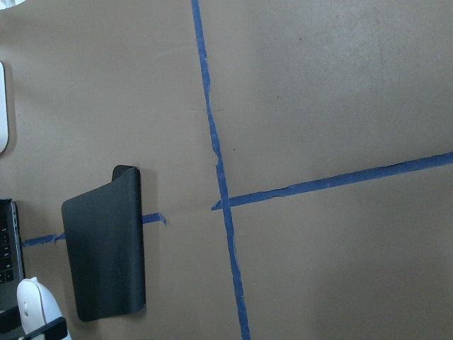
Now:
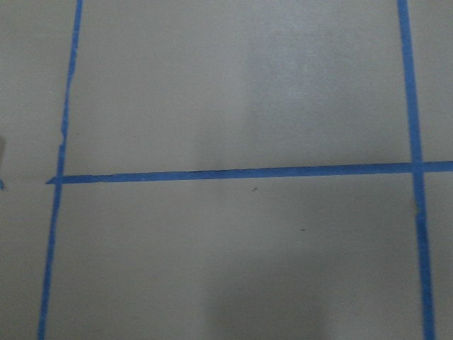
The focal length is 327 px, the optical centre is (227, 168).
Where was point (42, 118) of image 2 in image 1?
[188, 141]
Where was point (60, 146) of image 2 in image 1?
[217, 167]
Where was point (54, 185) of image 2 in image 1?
[221, 210]
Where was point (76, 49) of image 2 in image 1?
[205, 59]
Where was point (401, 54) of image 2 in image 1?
out of view
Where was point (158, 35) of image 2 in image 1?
[299, 16]
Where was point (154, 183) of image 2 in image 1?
[344, 186]
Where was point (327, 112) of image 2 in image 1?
out of view
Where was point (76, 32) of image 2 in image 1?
[199, 40]
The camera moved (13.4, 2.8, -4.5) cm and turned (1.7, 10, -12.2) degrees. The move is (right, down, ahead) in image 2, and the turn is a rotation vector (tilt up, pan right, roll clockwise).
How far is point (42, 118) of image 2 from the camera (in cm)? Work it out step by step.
In image 1: (188, 141)
Lens distortion: small
Without the rotation = (188, 141) rotated by (-1.7, -10, 12.2) degrees = (135, 136)
Disparity in x = 135 - 42 = 93 px
Pixels from centre = 135 - 227 = -92 px
Depth = (focal length × move right - pixels from centre × move ahead) / disparity = (327 × 13.4 - (-92) × (-4.5)) / 93 = (4381.8 - 414) / 93 = 3967.8 / 93 = 42.7 cm
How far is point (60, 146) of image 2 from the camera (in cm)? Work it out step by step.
In image 1: (217, 167)
Lens distortion: small
Without the rotation = (217, 167) rotated by (-1.7, -10, 12.2) degrees = (159, 168)
Disparity in x = 159 - 60 = 99 px
Pixels from centre = 159 - 227 = -68 px
Depth = (focal length × move right - pixels from centre × move ahead) / disparity = (327 × 13.4 - (-68) × (-4.5)) / 99 = (4381.8 - 306) / 99 = 4075.8 / 99 = 41.2 cm
